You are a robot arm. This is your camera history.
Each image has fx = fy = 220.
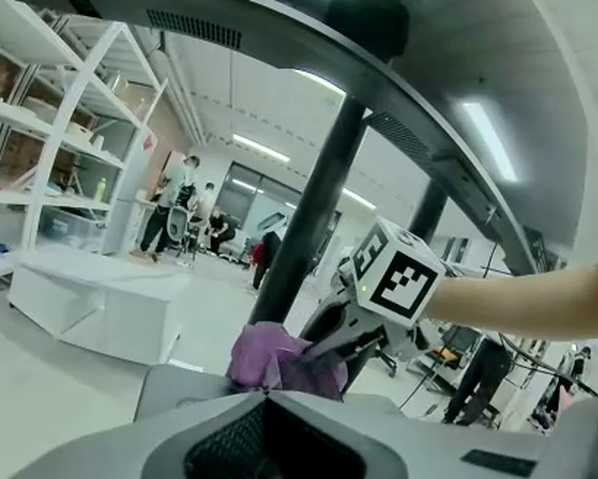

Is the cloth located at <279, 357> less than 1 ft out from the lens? yes
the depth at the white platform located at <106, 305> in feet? about 2.4 ft
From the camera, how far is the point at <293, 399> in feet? about 0.3 ft
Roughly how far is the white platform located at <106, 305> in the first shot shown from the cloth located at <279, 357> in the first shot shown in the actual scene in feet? about 3.2 ft
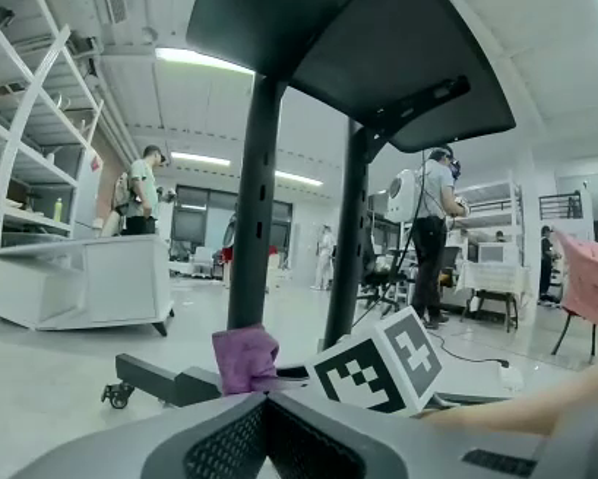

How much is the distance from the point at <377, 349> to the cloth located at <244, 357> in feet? about 0.6 ft
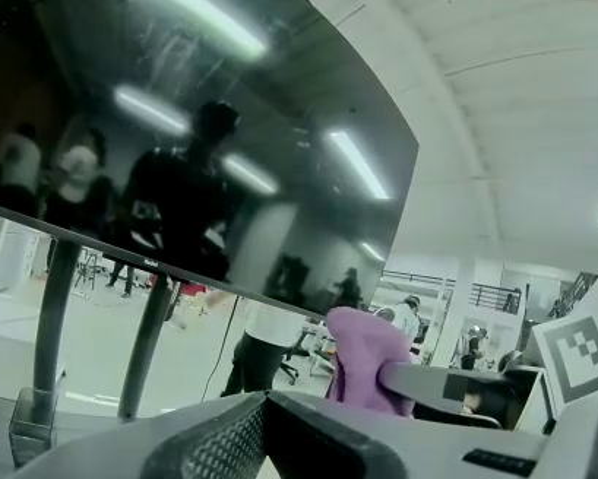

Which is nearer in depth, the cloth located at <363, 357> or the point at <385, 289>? the cloth located at <363, 357>
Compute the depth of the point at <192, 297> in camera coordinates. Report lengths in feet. about 10.7 ft
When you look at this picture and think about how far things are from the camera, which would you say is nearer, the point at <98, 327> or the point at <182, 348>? the point at <98, 327>
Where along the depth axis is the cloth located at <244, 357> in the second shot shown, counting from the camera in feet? about 0.8 ft
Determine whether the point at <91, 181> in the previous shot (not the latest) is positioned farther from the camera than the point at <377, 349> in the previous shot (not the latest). yes
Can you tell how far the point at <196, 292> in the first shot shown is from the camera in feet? about 7.3 ft
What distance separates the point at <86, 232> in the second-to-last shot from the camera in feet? about 5.9 ft
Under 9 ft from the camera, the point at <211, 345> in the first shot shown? yes
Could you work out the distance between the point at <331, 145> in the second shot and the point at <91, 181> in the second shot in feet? about 13.1 ft
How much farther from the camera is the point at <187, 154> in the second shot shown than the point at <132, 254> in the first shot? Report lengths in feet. 5.6 ft
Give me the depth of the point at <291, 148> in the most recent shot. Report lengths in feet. about 1.4 ft
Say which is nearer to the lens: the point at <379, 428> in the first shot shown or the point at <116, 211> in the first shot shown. the point at <379, 428> in the first shot shown
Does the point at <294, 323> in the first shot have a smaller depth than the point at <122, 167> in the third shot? no
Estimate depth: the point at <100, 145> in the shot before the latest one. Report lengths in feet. about 9.2 ft
